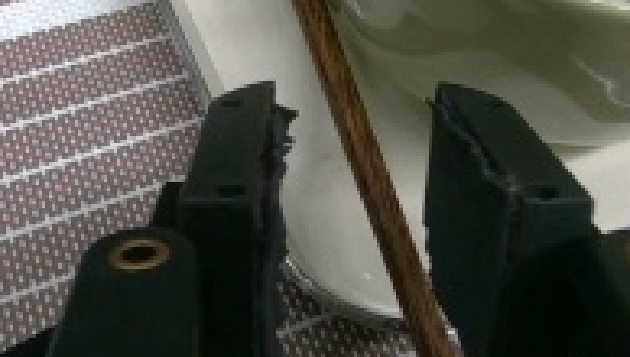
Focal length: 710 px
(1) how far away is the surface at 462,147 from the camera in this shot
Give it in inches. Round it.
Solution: around 4 inches
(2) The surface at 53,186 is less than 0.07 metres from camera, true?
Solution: no
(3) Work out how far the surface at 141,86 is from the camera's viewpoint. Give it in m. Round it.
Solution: around 0.16 metres
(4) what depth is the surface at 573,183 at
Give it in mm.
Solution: around 78 millimetres
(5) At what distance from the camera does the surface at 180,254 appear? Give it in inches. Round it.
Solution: around 3 inches
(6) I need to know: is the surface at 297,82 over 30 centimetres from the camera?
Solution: no
